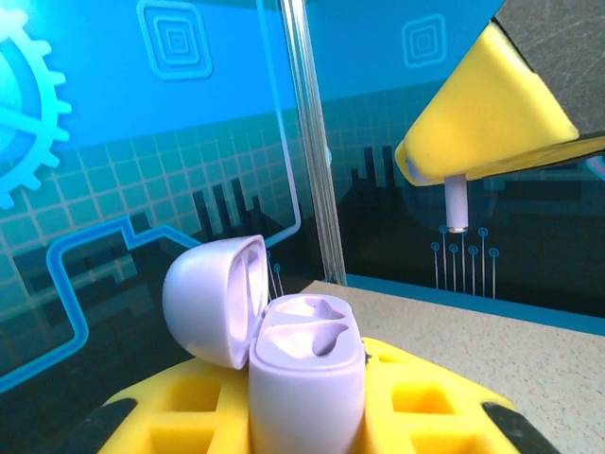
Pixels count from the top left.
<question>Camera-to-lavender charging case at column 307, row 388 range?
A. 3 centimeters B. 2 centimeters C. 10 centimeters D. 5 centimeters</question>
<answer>D</answer>
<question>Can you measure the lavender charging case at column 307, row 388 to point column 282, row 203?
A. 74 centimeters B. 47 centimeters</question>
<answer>A</answer>
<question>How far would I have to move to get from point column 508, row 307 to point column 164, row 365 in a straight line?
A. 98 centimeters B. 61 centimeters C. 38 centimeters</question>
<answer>B</answer>
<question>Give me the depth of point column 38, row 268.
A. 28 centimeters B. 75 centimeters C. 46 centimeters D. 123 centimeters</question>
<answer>C</answer>
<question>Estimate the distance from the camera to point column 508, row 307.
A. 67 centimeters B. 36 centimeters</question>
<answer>A</answer>
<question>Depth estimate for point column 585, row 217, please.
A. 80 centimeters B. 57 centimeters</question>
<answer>B</answer>
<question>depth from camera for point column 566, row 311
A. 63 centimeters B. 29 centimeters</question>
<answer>A</answer>
